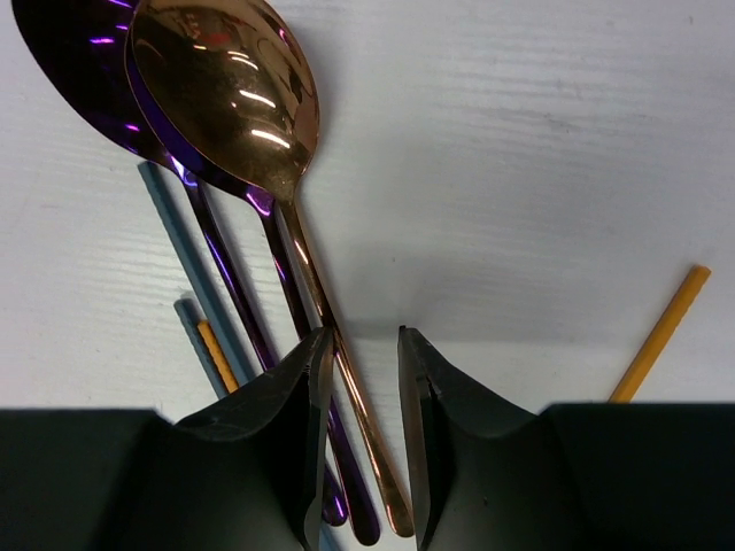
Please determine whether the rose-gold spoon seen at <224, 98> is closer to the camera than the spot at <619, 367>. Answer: Yes
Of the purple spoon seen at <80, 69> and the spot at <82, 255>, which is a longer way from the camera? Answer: The spot at <82, 255>, it's more distant.
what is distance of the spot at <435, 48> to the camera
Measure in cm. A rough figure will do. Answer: It's 12 cm away.
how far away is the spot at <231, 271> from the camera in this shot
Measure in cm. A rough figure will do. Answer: Roughly 14 cm from the viewpoint.
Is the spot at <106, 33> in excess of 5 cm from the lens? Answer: Yes
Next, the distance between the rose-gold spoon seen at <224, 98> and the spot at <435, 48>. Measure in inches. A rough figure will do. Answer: approx 2 in
